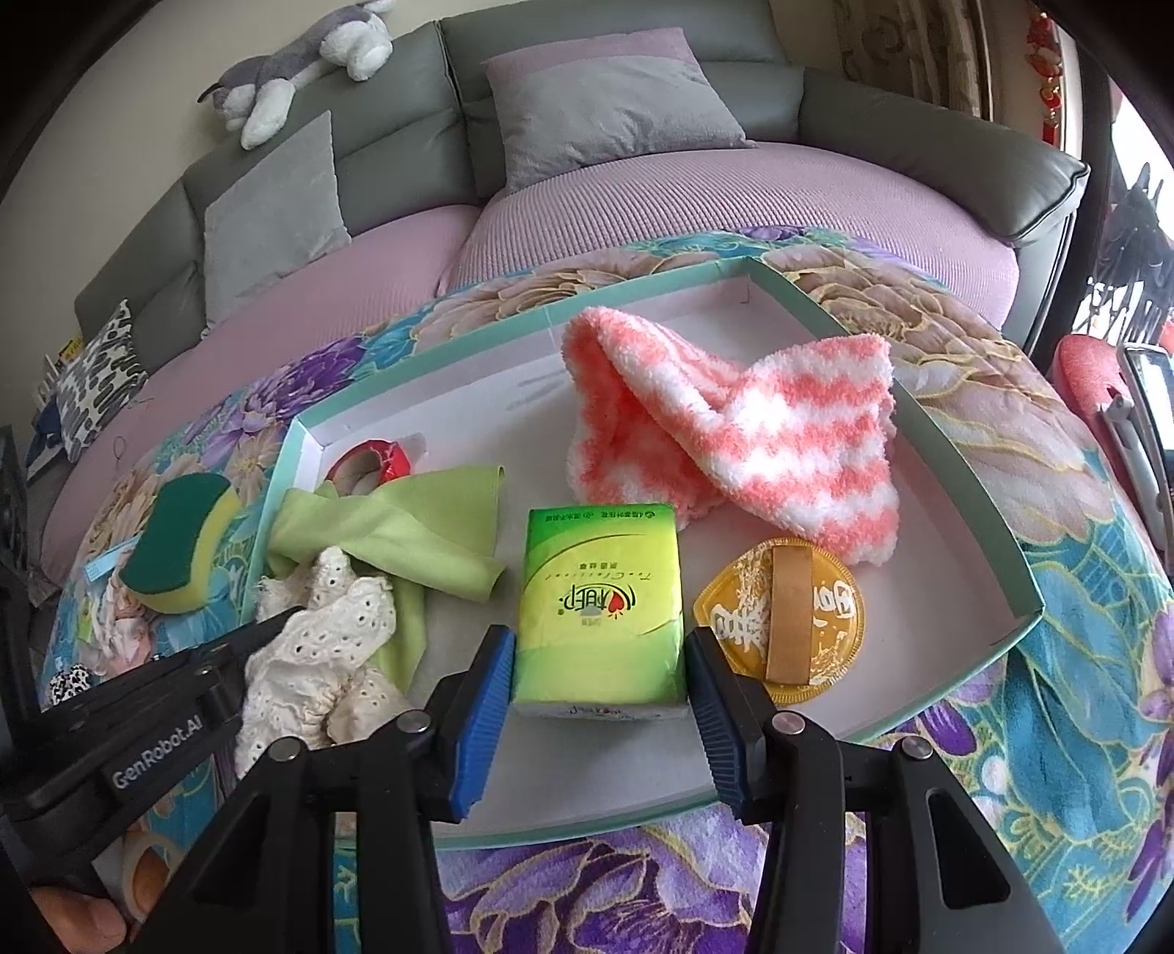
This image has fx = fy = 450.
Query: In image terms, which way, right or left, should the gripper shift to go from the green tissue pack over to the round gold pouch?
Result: Right
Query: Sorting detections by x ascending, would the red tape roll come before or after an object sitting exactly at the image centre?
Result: Before
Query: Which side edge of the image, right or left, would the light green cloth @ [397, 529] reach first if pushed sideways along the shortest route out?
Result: Left
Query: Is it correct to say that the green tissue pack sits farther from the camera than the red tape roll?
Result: No
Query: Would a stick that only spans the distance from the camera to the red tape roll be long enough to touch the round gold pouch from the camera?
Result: Yes
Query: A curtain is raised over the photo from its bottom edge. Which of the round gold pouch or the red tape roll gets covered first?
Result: The round gold pouch
